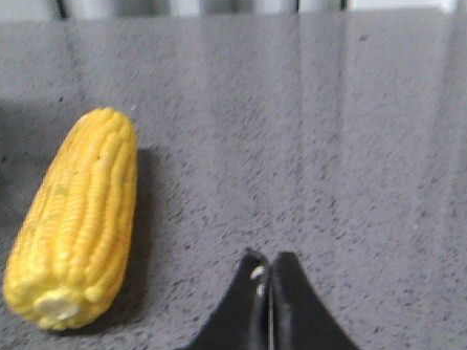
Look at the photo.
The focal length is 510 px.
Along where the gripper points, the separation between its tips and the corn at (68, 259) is 0.09m.
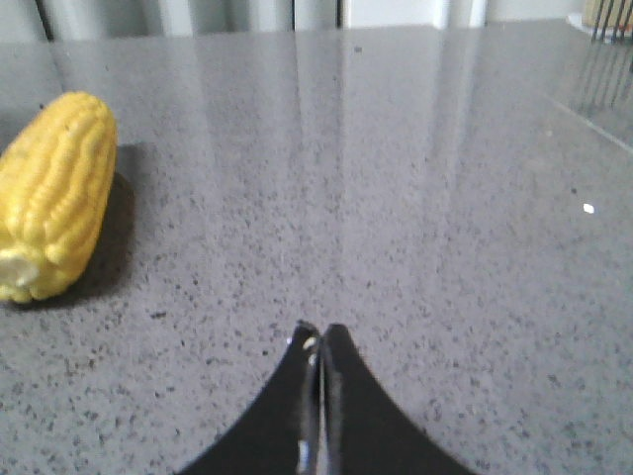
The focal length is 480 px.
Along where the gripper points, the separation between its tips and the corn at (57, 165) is 0.11m.
